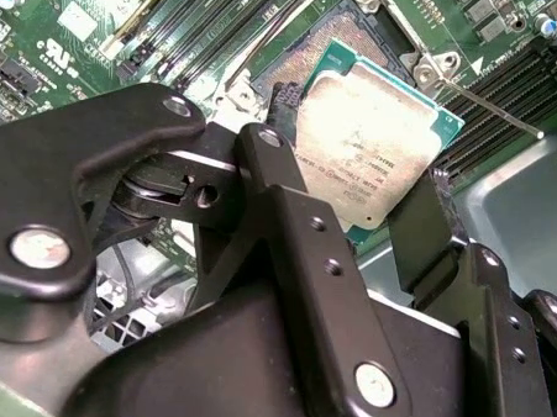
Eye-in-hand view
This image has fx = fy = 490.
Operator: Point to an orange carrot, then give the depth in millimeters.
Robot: not in the image
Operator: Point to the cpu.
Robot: (377, 152)
